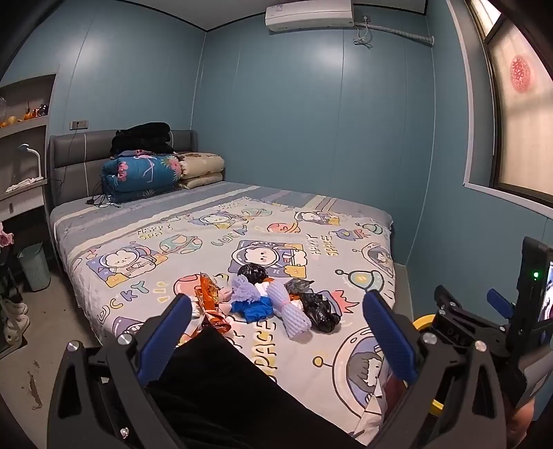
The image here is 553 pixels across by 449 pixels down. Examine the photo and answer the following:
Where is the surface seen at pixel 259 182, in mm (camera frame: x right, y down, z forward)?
(-186, -547, 2177)

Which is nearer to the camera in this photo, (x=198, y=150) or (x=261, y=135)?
(x=261, y=135)

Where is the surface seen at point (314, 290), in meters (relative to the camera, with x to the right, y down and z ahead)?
(0.107, 0.159, 0.584)

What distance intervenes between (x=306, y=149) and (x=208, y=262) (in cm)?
155.3

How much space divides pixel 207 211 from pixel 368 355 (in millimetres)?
1115

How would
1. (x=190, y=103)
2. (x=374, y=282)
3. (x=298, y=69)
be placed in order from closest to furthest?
(x=374, y=282)
(x=298, y=69)
(x=190, y=103)

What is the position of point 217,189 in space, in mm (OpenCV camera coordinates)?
(-539, -419, 1866)

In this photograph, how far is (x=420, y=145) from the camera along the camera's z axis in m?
1.378

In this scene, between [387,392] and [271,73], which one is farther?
[271,73]

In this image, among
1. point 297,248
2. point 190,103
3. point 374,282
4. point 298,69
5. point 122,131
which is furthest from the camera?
point 190,103

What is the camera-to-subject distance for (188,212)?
1.164 meters

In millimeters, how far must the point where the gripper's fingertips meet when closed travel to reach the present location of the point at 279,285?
373

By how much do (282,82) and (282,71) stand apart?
5.37 inches

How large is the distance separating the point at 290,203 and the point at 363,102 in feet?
3.734

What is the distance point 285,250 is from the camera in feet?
2.637

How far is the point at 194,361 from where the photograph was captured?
29.0 centimetres

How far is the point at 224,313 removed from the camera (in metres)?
0.448

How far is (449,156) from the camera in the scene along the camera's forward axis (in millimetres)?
955

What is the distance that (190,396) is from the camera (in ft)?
0.785

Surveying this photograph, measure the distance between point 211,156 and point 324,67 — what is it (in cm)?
147.6

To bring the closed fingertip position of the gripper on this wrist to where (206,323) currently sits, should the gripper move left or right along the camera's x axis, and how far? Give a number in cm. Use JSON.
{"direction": "left", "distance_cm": 13.8}

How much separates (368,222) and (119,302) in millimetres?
1267

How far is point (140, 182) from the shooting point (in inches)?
51.68

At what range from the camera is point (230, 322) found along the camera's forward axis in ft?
1.430

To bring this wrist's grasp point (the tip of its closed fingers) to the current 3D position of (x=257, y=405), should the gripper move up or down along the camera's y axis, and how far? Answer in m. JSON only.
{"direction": "down", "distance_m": 0.221}

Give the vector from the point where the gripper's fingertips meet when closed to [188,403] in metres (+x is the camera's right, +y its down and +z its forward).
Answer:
(-0.134, 0.222, 0.096)

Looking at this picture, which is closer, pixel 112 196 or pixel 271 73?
pixel 112 196
